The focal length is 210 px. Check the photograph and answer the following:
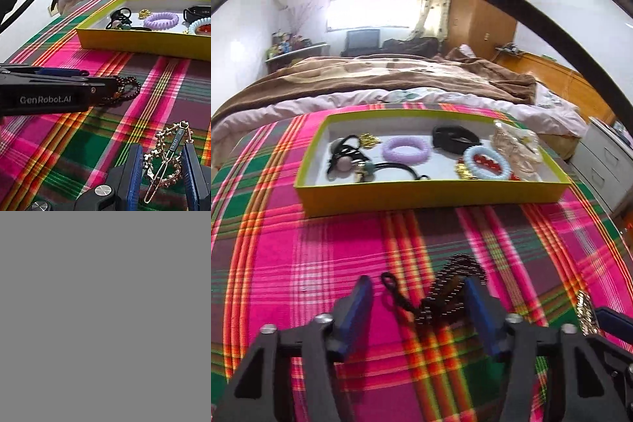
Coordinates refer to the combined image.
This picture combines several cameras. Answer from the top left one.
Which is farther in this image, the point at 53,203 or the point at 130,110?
the point at 130,110

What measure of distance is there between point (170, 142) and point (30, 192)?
0.125 m

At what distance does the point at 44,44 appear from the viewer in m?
0.383

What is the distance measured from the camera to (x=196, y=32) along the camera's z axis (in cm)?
25.3

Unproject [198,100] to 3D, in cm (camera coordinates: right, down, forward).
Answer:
(8.3, -0.5, 17.7)

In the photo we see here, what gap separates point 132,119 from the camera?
0.187 meters

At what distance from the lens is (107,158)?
0.166 meters

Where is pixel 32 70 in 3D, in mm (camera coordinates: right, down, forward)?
(-77, -34, 205)

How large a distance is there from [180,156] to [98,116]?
0.105m

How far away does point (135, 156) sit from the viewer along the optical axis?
101 mm

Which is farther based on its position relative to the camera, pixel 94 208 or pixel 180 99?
pixel 180 99

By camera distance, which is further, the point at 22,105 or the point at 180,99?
the point at 180,99

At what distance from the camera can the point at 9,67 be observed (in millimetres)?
185

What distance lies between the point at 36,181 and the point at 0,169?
55 mm

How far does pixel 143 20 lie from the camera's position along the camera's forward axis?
327mm

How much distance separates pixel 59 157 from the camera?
0.182 metres

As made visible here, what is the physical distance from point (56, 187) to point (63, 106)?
0.071 meters

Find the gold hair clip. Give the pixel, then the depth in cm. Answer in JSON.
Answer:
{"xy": [167, 160], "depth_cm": 12.0}
